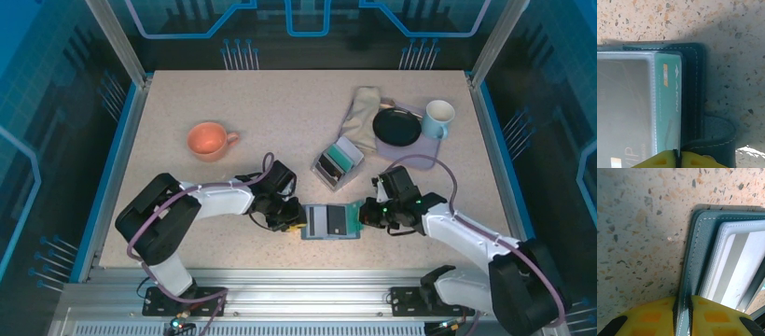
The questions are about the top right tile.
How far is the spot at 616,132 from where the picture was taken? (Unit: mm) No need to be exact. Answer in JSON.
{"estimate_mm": 139}

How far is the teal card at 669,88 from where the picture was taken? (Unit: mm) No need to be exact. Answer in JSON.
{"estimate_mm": 114}

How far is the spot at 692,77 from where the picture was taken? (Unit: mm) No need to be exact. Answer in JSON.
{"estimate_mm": 117}

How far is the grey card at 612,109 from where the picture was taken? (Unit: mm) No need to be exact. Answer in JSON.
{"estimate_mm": 139}

